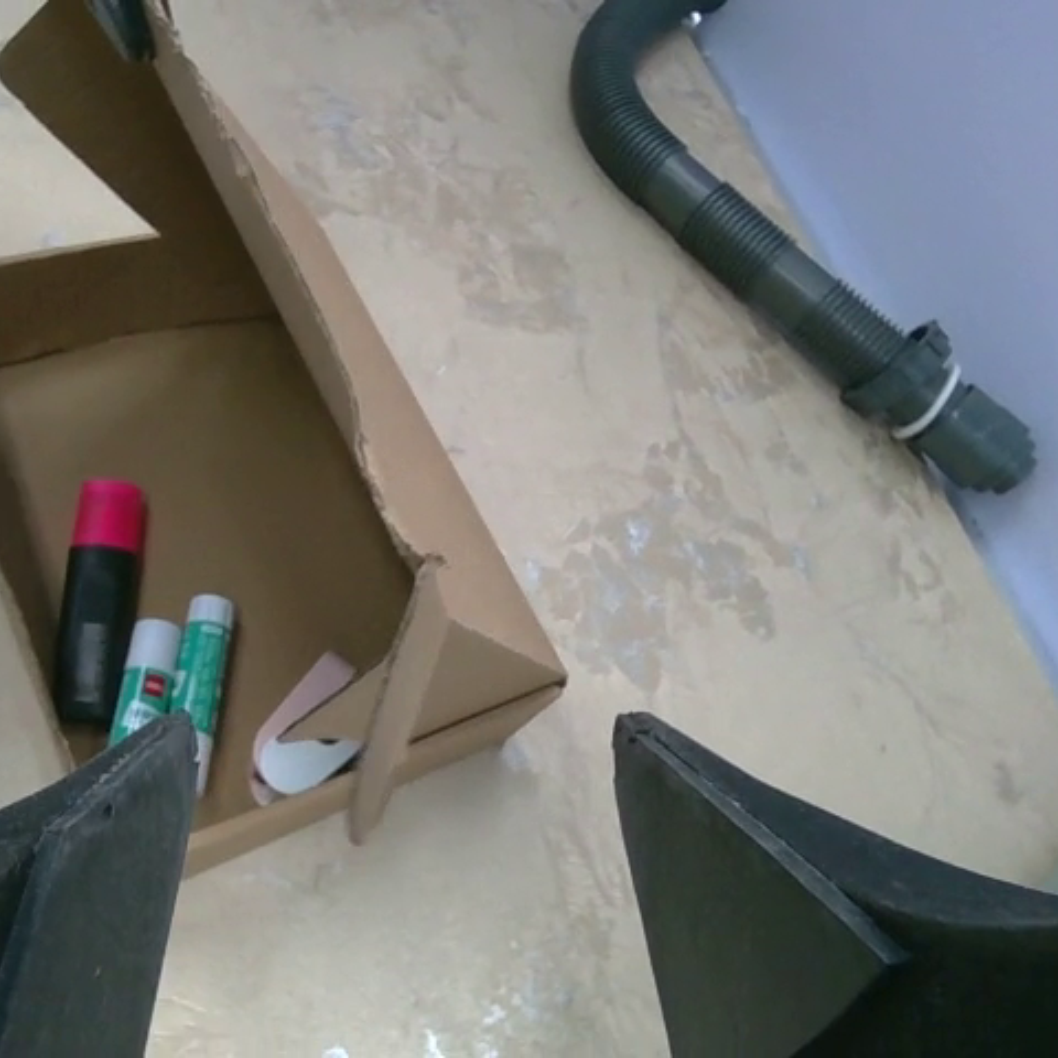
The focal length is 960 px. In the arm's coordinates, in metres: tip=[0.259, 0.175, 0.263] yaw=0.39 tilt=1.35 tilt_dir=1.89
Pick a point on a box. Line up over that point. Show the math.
Box: pixel (170, 358)
Spot straight below the gripper: (207, 933)
Gap right in the picture ~ -0.047 m
Gap up in the picture ~ 0.267 m
Picture right, in the arm's axes = (cos(yaw), sin(yaw)) = (cos(0.39), sin(0.39)) = (0.925, 0.380)
Picture up, in the arm's axes = (-sin(yaw), cos(yaw)) = (-0.380, 0.925)
Move = gap right * picture right + gap up * picture up = -0.047 * (0.925, 0.380) + 0.267 * (-0.380, 0.925) = (-0.145, 0.229) m
Target = tip + move = (0.259, 0.175) + (-0.145, 0.229) = (0.114, 0.404) m
Distance to move = sqrt((-0.145)**2 + 0.229**2) = 0.271 m
Lined up already (within 0.02 m)? 0.271 >= 0.02, so no
